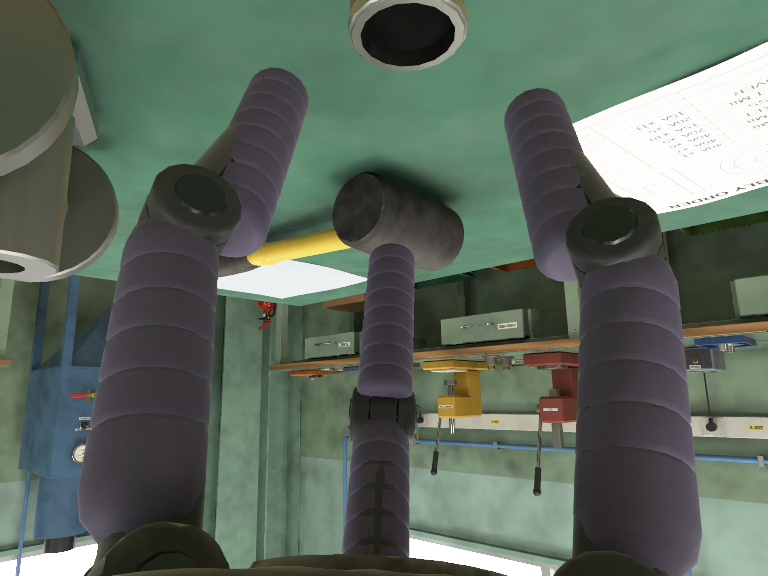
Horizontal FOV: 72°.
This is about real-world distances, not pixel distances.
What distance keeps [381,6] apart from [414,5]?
0.107ft

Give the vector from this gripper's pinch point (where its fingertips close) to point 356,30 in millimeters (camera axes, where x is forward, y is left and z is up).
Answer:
(2, 11, 40)

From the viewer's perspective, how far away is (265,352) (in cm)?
383.9

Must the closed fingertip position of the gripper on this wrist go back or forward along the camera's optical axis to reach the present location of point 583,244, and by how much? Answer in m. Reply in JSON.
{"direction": "back", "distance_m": 0.046}

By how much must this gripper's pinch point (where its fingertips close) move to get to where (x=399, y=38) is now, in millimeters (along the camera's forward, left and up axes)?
(20, -1, 47)

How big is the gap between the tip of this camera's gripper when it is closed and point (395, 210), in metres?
0.234

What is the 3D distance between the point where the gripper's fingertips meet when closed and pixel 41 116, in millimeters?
136

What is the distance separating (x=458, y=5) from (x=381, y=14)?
0.032 metres

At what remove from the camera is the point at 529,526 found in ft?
8.547

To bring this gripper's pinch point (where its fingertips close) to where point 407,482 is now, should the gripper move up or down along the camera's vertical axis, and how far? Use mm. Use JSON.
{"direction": "down", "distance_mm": 67}

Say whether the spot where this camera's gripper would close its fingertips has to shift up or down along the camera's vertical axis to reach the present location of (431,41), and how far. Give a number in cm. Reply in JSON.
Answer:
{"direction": "up", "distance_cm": 4.4}

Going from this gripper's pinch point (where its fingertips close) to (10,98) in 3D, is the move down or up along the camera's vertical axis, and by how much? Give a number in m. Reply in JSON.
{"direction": "up", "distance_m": 0.040}

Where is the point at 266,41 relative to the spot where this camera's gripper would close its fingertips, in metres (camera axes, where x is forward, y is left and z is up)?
(0.110, 0.057, 0.088)

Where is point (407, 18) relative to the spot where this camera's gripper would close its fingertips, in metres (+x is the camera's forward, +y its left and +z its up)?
(0.021, -0.003, 0.053)

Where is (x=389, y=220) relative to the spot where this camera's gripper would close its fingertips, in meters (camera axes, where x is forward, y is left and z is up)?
(0.230, 0.000, 0.023)

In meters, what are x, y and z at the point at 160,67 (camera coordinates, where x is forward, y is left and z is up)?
(0.255, 0.109, 0.107)

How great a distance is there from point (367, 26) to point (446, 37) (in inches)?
0.86

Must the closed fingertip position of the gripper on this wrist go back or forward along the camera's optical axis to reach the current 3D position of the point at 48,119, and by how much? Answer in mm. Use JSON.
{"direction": "forward", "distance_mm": 52}

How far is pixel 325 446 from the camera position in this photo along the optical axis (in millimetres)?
3702

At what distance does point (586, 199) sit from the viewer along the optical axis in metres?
0.091
